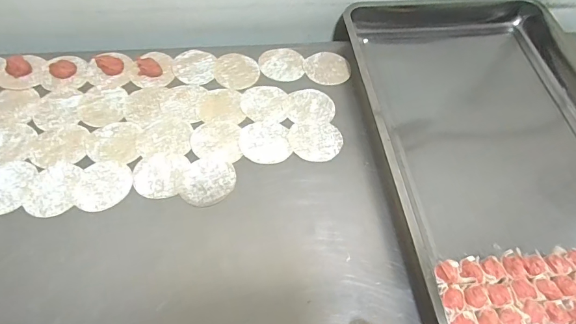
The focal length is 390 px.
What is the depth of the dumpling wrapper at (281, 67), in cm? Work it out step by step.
Endpoints: (258, 64), (303, 64)
Real size ≈ 7.9 cm
Size in pixels = 303 - 258 = 45 px
Distance from the camera = focal length · real size / size in pixels = 390 · 7.9 / 45 = 68.5 cm
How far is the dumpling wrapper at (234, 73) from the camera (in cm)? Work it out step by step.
Endpoints: (213, 71), (260, 71)
Real size ≈ 8.0 cm
Size in pixels = 260 - 213 = 47 px
Distance from the camera = focal length · real size / size in pixels = 390 · 8.0 / 47 = 66.4 cm
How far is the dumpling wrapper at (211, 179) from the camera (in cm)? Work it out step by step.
Endpoints: (181, 182), (236, 182)
Real size ≈ 8.0 cm
Size in pixels = 236 - 181 = 55 px
Distance from the camera = focal length · real size / size in pixels = 390 · 8.0 / 55 = 56.7 cm
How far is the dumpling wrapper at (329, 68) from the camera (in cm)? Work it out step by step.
Endpoints: (303, 69), (350, 69)
Real size ≈ 8.2 cm
Size in pixels = 350 - 303 = 47 px
Distance from the camera = focal length · real size / size in pixels = 390 · 8.2 / 47 = 68.0 cm
